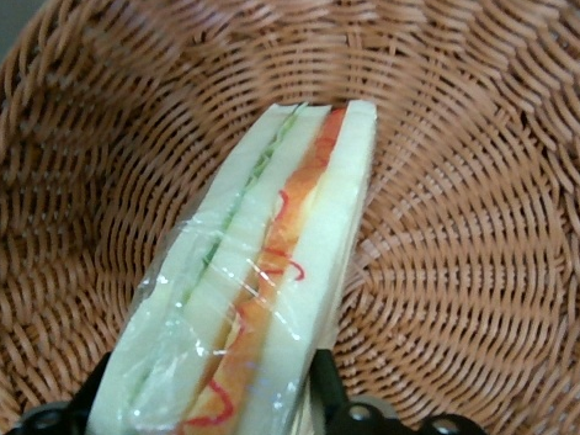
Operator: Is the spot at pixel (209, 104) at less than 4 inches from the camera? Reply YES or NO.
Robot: NO.
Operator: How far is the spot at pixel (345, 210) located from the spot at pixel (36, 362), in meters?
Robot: 0.152 meters.
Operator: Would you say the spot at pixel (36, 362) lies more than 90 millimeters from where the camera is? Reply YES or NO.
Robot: YES.
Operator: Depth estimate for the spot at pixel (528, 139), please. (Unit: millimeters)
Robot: 207 millimeters.
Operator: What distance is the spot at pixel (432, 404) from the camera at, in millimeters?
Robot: 232 millimeters.
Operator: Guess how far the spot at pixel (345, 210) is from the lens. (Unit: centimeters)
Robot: 15.9 centimeters.
